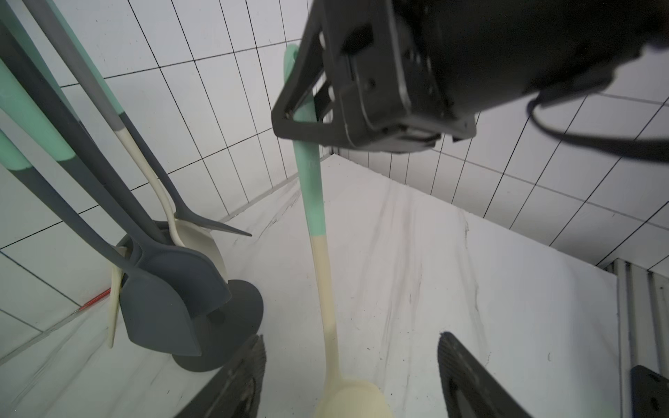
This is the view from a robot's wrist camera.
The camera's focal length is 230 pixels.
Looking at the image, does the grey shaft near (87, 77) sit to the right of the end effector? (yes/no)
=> No
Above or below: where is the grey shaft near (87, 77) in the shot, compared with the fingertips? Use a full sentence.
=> In the shot, the grey shaft near (87, 77) is above the fingertips.
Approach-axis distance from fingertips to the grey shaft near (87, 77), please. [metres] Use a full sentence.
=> Projected onto the approach axis, the distance from the fingertips to the grey shaft near (87, 77) comes to 0.143 metres.
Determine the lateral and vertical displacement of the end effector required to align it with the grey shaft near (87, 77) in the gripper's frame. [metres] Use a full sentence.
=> To center the grey shaft near (87, 77) on the tool axis, the gripper moves 0.200 metres left and 0.092 metres up.
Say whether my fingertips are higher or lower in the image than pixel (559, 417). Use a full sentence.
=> The fingertips are higher in the image.
